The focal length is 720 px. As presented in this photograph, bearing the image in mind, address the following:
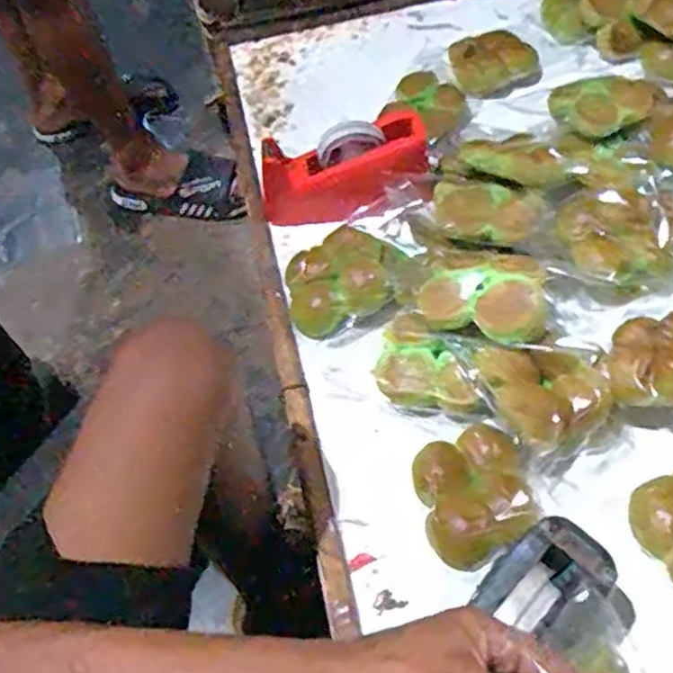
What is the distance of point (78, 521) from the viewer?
0.489m

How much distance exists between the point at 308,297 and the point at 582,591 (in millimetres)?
388

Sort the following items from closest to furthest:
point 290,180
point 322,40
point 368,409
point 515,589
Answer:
point 515,589, point 368,409, point 290,180, point 322,40

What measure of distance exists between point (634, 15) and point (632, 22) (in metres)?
0.014

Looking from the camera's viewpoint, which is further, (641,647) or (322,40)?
(322,40)

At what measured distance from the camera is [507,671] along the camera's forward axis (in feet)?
1.220

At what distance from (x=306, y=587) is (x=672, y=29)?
0.783 m

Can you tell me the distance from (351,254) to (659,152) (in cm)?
36.3

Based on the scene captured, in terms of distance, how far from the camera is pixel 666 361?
664 mm

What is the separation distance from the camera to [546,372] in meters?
0.642

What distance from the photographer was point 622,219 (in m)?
0.738

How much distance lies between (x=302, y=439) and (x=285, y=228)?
0.910 feet

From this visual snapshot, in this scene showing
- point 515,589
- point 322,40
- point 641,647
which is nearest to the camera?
point 515,589

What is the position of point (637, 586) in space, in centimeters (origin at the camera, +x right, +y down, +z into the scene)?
(25.4, 20.8, 62.4)

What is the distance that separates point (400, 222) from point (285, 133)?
0.260 metres

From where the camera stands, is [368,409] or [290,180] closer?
[368,409]

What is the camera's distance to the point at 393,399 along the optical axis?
2.347ft

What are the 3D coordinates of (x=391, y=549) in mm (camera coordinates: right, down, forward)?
(50, 187, 658)

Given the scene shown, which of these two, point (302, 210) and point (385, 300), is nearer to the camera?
point (385, 300)

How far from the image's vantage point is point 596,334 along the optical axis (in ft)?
2.508

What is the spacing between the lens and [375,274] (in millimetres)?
748

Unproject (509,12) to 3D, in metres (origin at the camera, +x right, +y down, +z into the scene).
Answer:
(0.249, -0.467, 0.998)

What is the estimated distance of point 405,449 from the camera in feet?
2.304
